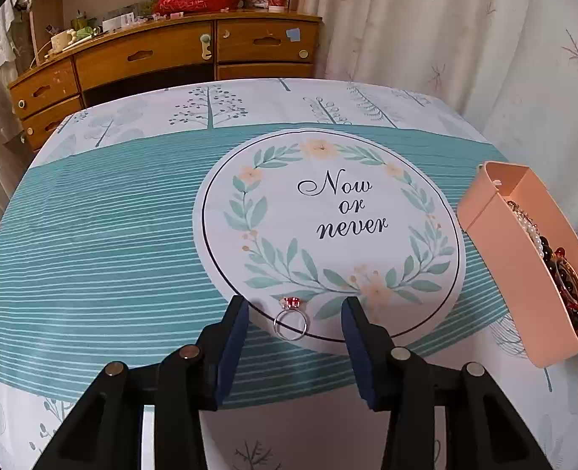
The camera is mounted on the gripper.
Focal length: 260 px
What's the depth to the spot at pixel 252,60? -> 70.7cm
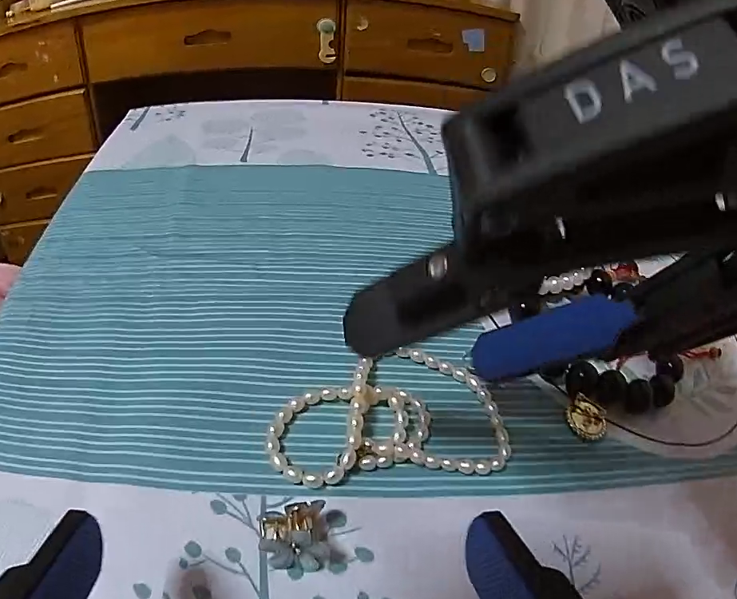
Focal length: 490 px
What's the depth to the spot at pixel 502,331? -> 16.7cm
